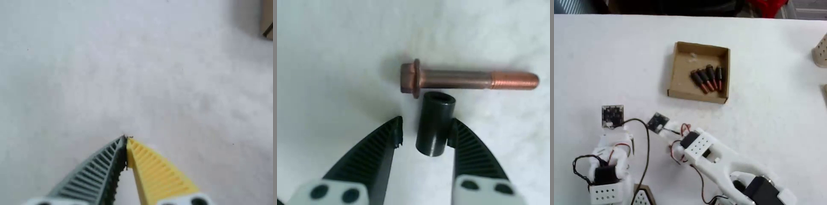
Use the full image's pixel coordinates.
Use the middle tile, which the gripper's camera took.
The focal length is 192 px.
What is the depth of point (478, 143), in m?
0.10
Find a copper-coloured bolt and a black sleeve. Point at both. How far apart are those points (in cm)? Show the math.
Copper-coloured bolt: pixel (469, 80), depth ≈ 10.8 cm
Black sleeve: pixel (435, 124), depth ≈ 11.2 cm
Gap in the image plane ≈ 3.1 cm
Depth gap = 11.2 − 10.8 = 0.4 cm
Distance = √(gap in the image plane² + depth gap²) = √(3.1² + 0.4²) = 3.1 cm
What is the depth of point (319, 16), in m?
0.11
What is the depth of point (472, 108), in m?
0.12
